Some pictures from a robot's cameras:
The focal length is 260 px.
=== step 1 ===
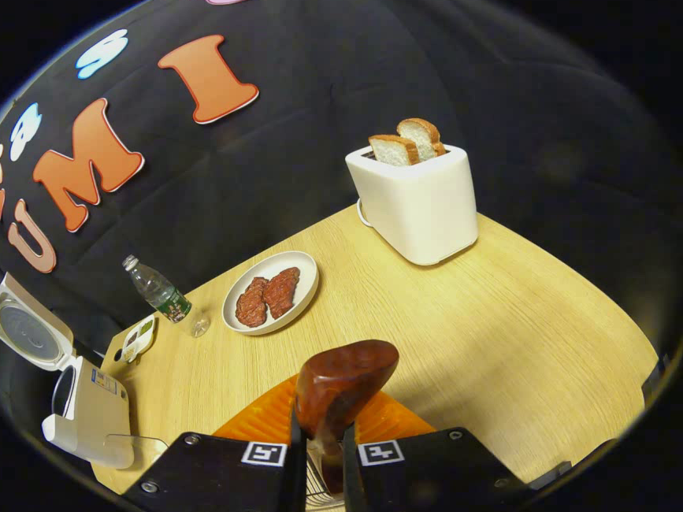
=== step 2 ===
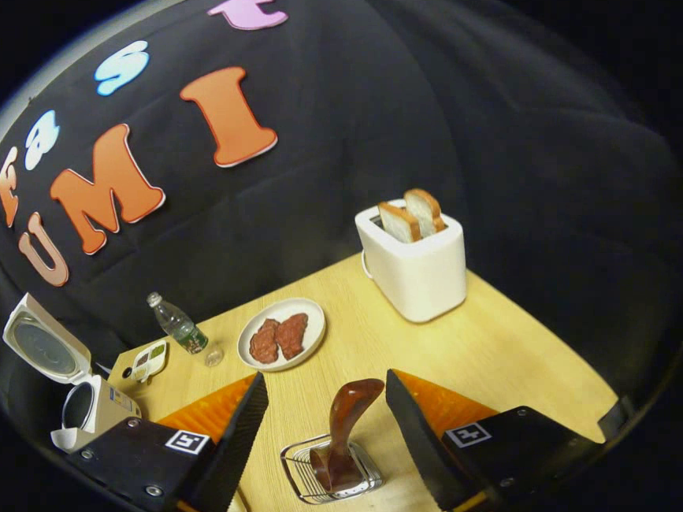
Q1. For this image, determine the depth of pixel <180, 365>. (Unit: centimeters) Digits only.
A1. 49.0

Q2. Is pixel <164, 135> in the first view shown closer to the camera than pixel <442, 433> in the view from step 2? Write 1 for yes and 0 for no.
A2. 0

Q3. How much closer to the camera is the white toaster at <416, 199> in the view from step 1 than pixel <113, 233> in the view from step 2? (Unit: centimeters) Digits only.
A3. 21.5

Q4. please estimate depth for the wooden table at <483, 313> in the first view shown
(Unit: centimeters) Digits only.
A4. 25.3

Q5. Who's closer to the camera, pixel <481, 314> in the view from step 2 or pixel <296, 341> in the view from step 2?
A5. pixel <481, 314> in the view from step 2

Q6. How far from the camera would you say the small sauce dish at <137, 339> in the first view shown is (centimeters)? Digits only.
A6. 49.4

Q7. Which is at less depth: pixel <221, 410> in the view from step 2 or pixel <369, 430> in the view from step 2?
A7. pixel <221, 410> in the view from step 2

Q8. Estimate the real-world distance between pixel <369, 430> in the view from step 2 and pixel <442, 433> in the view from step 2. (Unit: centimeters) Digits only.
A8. 25.5

